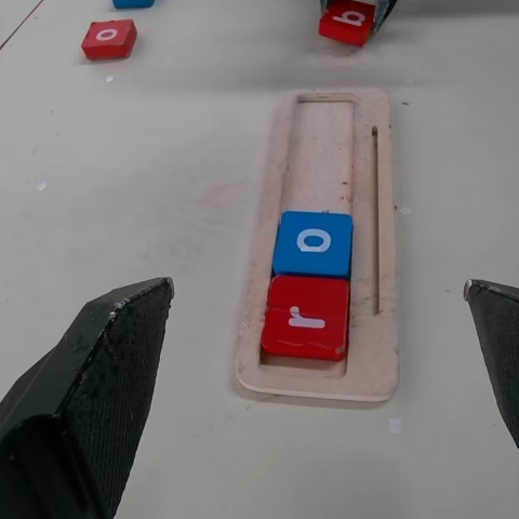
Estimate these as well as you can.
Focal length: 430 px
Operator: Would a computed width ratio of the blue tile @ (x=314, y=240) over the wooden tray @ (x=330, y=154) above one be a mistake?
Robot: yes
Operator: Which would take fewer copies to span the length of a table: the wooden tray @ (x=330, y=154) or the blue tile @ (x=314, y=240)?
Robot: the wooden tray
